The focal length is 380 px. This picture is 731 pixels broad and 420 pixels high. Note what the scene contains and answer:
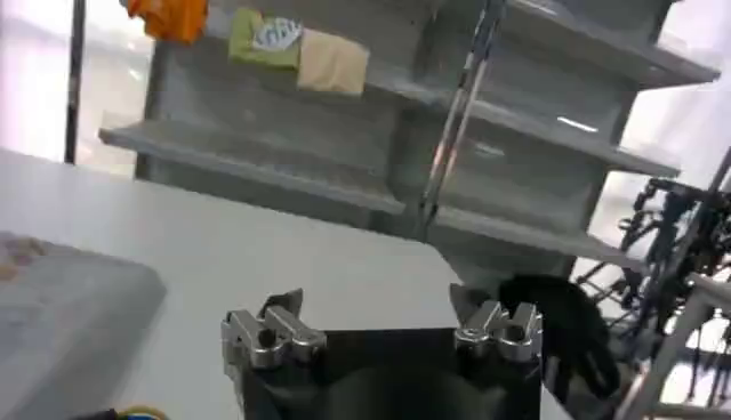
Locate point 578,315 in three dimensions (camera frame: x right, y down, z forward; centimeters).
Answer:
(72.9, 34.2, 131.2)

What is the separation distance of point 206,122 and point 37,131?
784 mm

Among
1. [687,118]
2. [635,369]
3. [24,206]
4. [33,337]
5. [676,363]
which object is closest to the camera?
[33,337]

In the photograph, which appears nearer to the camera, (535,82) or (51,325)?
(51,325)

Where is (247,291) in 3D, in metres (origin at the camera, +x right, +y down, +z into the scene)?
(-0.123, 0.074, 0.379)

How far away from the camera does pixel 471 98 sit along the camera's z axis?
3.402 ft

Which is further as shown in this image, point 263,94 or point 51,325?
point 263,94

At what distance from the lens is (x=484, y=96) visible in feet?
4.995

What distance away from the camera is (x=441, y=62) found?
1.418 metres

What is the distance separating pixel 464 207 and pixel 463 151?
234 mm

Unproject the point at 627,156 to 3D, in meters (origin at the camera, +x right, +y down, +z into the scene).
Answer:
(0.925, -0.217, 1.344)

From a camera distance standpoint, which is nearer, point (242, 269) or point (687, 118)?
point (242, 269)

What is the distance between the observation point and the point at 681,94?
5.878 ft

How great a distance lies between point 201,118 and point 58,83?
66.0 centimetres

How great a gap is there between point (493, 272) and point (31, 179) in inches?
63.99

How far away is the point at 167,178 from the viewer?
1.428 metres

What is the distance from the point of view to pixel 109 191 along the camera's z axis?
0.510m

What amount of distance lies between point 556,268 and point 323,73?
1.406 meters

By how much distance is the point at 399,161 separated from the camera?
1.511m

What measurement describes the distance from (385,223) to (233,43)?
2.650 feet

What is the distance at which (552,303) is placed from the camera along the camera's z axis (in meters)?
1.380

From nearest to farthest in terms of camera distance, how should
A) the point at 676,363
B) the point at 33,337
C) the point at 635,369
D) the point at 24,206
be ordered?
the point at 33,337
the point at 24,206
the point at 676,363
the point at 635,369

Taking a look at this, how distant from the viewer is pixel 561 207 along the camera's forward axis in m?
1.734
